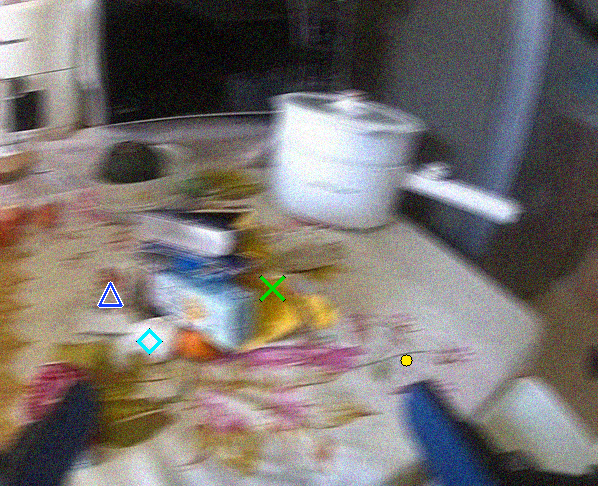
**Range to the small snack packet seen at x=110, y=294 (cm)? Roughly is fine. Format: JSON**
{"value_cm": 36}

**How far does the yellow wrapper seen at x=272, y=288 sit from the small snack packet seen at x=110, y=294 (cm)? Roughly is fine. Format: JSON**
{"value_cm": 19}

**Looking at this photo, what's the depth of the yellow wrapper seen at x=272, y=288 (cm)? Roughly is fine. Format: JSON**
{"value_cm": 34}

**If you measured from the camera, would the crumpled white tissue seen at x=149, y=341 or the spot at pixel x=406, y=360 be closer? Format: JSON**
{"value": "crumpled white tissue seen at x=149, y=341"}

